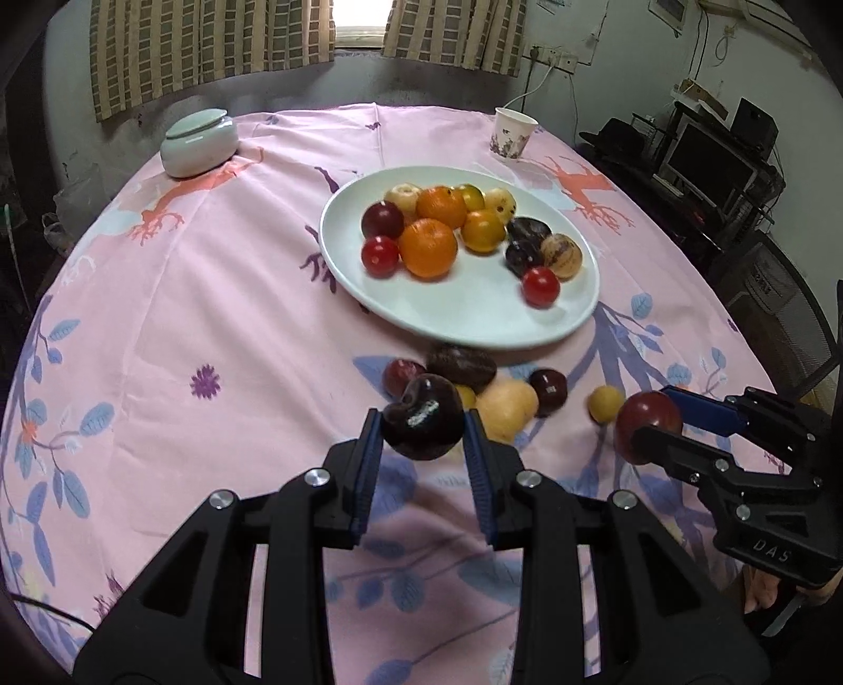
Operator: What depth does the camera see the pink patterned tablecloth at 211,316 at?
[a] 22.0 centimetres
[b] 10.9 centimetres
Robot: [a]
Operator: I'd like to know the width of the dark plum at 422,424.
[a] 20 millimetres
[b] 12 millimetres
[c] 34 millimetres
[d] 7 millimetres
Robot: [c]
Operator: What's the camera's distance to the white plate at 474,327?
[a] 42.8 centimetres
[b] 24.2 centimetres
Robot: [b]
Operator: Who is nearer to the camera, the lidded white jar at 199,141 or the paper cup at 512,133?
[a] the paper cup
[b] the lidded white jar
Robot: [b]
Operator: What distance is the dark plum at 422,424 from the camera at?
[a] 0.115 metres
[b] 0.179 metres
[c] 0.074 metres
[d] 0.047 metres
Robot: [a]
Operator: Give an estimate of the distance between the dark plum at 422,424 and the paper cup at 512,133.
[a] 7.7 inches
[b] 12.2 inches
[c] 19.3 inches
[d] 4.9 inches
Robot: [c]
